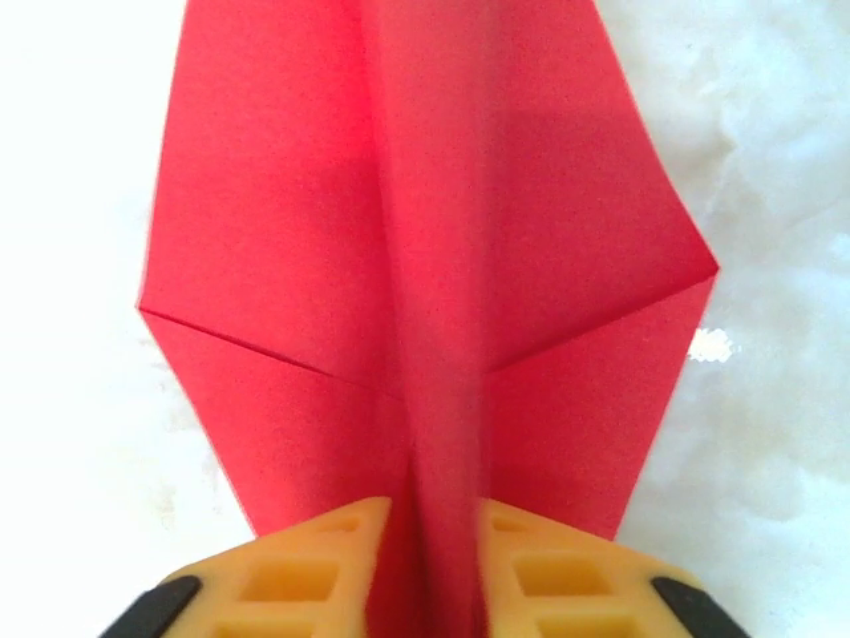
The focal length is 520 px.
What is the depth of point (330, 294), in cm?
9.2
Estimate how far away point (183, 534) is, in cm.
9.7
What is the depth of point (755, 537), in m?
0.093
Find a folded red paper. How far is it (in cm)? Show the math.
Pixel: (425, 266)
Endpoints: (145, 318), (697, 318)
Apparent size = 697 - 145 = 552 px
Physical size ~ 9.8 cm
Distance from the camera = focal length * physical size / apparent size = 520 * 9.8 / 552 = 9.2 cm
